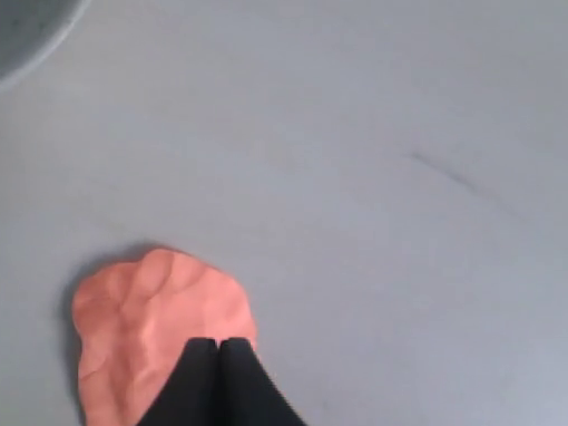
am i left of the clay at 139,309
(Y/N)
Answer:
N
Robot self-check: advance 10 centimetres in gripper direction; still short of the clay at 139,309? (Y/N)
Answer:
N
